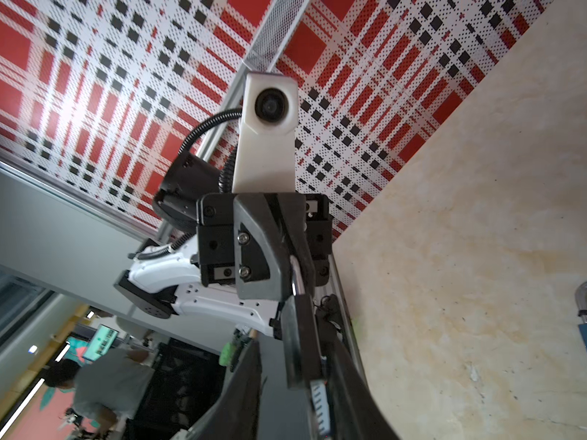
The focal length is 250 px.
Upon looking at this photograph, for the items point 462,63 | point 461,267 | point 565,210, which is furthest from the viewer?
point 462,63

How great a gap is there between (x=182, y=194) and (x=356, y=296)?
41.9 centimetres

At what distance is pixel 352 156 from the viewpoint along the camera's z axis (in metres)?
0.656

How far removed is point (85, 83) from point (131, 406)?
2264 millimetres

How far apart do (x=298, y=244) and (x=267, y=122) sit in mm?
81

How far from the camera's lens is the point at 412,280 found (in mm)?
432

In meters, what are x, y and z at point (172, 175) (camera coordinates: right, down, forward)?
(-0.112, -0.039, 0.227)

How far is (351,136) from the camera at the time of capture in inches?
24.90

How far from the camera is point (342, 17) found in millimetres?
512

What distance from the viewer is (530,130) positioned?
0.380m

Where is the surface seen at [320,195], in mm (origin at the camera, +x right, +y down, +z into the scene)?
(22, -19, 201)

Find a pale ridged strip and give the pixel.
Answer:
(318, 405)

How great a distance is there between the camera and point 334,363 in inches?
3.11

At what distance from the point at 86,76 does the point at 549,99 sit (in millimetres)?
880

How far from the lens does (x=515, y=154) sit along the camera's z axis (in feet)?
1.252

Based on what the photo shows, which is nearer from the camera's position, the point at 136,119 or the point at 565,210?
the point at 565,210

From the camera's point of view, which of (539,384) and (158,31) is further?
(158,31)

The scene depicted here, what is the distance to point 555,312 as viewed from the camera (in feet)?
0.870

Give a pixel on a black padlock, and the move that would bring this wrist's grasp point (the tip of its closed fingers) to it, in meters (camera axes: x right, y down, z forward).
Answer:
(299, 343), offset (0.004, -0.007, -0.005)
